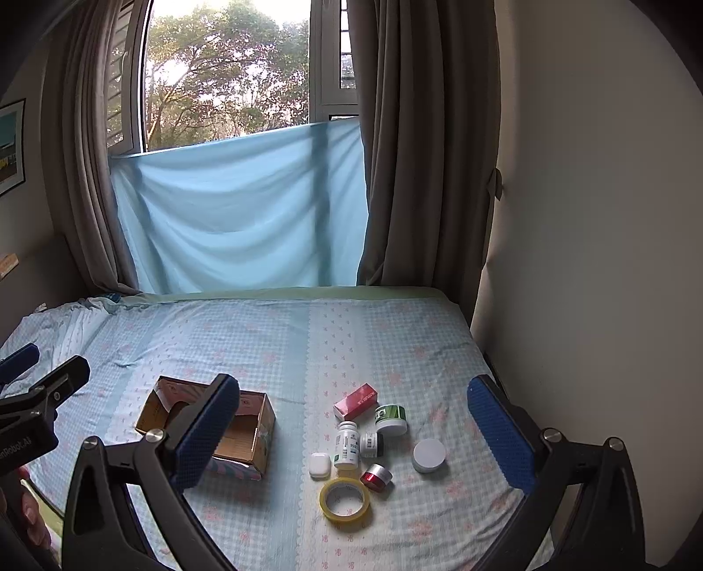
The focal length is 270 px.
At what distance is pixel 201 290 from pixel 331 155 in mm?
943

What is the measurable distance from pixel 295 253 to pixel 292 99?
693 mm

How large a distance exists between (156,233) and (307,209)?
80.8 centimetres

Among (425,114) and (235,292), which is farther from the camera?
(235,292)

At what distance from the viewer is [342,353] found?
0.77 m

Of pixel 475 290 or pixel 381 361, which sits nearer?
pixel 381 361

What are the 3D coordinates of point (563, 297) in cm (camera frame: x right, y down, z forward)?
(55.5, -0.8, 54.9)

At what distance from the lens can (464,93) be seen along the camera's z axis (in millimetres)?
640

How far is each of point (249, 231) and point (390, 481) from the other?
1.09m

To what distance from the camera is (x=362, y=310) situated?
3.010 ft

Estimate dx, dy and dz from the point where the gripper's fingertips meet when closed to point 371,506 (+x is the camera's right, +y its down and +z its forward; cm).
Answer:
(3.7, 37.4, 29.1)

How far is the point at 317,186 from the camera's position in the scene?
103.5 centimetres

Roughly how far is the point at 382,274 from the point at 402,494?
78.8 centimetres

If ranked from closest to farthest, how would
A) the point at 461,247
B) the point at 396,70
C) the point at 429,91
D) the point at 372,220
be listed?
the point at 396,70, the point at 429,91, the point at 372,220, the point at 461,247

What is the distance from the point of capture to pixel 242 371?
2.322 feet

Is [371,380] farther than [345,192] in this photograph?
No

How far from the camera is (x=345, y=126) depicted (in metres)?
0.90

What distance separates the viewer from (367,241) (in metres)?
0.99

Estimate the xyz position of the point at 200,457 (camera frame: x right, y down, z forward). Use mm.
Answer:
(-55, 56, 74)

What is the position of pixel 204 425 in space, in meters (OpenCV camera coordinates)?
(-0.054, 0.046, 0.081)

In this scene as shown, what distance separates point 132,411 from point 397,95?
1239 mm

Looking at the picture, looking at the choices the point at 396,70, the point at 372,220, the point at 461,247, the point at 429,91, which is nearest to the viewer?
the point at 396,70

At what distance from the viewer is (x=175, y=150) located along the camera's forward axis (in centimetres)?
87.3

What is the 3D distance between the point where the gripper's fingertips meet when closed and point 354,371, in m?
0.61

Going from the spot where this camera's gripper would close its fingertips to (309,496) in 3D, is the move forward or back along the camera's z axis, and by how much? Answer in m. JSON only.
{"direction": "forward", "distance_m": 0.312}

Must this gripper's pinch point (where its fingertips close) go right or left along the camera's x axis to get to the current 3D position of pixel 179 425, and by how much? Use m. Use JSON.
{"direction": "left", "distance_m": 0.062}

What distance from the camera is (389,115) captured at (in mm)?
683
